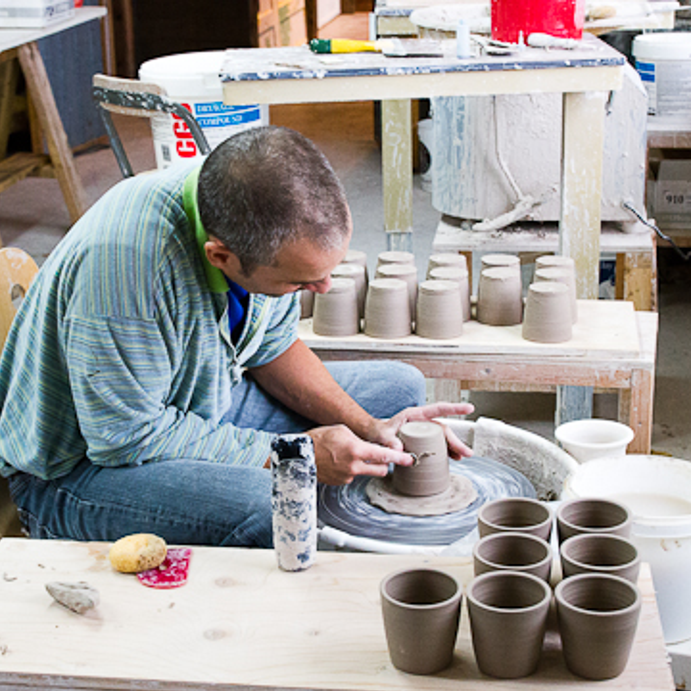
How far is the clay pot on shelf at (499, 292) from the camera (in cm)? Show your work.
Edges: (499, 266), (499, 325)
Actual span ≈ 13.1 cm
Span in the image = 325 − 266 = 59 px
Focal length ≈ 1090 px
Distance = focal length × actual span ÷ span in the image = 1090 × 13.1 ÷ 59 = 242.0 cm
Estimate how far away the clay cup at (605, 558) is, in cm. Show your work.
Edges: (559, 553), (640, 559)
Actual span ≈ 10.0 cm
Span in the image = √((640 − 559)² + (559 − 553)²) = 81 px
Distance = focal length × actual span ÷ span in the image = 1090 × 10.0 ÷ 81 = 134.6 cm
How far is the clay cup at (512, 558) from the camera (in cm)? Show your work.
Edges: (472, 551), (552, 558)
Actual span ≈ 9.9 cm
Span in the image = √((552 − 472)² + (558 − 551)²) = 80 px
Distance = focal length × actual span ÷ span in the image = 1090 × 9.9 ÷ 80 = 134.9 cm
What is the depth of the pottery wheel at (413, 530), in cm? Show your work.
Edges: (319, 526), (533, 486)
Actual span ≈ 35.9 cm
Span in the image = √((533 − 319)² + (526 − 486)²) = 218 px
Distance = focal length × actual span ÷ span in the image = 1090 × 35.9 ÷ 218 = 179.5 cm
